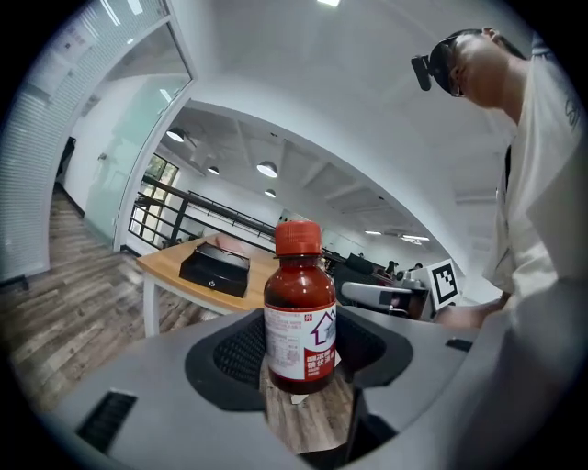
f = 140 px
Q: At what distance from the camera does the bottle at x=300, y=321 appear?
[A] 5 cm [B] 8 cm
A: [B]
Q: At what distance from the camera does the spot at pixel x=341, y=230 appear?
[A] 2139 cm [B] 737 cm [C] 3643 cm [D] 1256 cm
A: [B]
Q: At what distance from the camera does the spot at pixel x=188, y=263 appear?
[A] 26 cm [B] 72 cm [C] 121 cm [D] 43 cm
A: [D]
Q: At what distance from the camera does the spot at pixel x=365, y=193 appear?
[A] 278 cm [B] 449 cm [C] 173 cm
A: [B]
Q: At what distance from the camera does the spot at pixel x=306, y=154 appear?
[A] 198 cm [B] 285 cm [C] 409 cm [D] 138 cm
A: [C]
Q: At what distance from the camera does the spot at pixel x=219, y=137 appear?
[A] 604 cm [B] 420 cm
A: [B]
